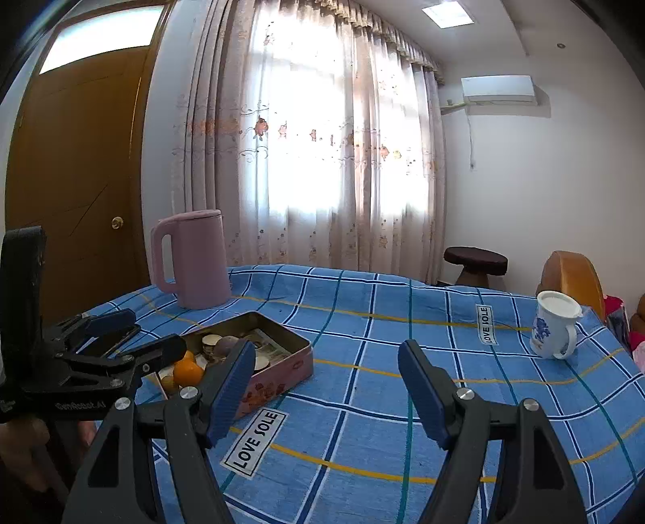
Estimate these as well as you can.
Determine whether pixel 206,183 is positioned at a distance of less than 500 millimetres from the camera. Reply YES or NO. NO
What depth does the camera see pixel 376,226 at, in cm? 175.2 centimetres
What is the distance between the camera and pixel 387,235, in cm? 185.0 centimetres
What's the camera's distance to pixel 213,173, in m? 0.985 metres
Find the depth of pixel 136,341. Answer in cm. 35.2 centimetres
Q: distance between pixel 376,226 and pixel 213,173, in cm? 117.7 centimetres
